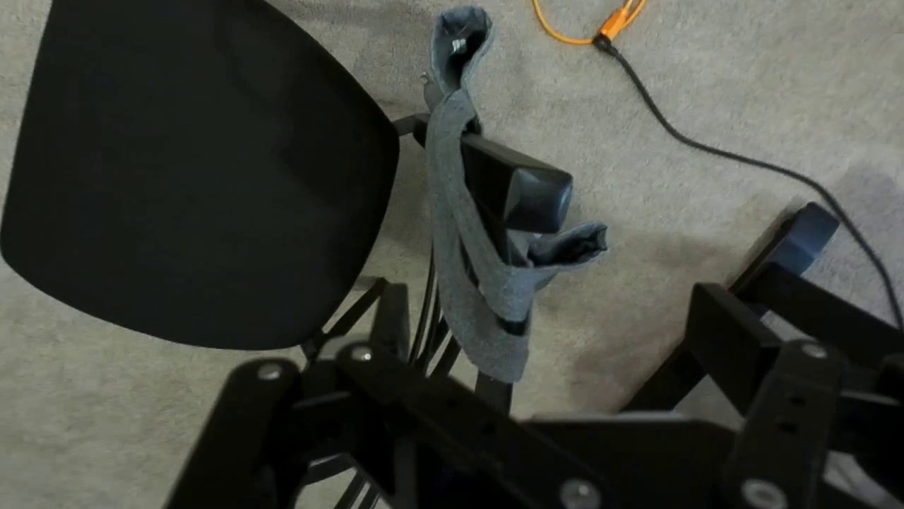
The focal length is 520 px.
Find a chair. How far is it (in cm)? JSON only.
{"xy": [198, 177], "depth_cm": 61.3}
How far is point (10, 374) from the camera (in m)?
1.26
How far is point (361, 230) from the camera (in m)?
0.66
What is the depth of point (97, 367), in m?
1.24
